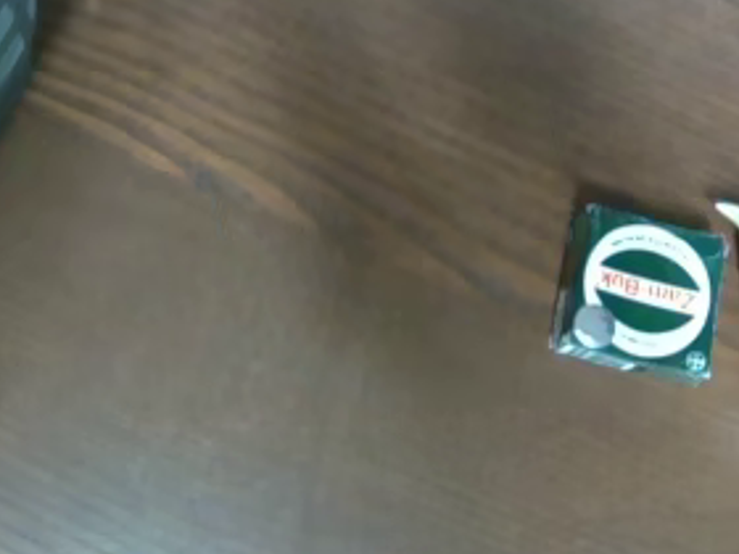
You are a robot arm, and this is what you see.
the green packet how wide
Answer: ~0.065 meters.
